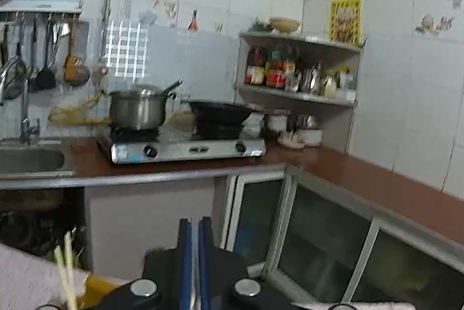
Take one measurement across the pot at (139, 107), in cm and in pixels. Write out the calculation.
True size ≈ 18.4 cm
Edges: (143, 85), (145, 129)
Size in the image = √((145 - 143)² + (129 - 85)²) = 44 px
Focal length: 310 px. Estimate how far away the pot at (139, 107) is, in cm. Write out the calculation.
Distance from the camera = focal length × true size / size in the image = 310 × 18.4 / 44 = 129.6 cm
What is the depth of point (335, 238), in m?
1.234
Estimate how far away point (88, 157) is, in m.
1.252
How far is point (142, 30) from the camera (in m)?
1.568
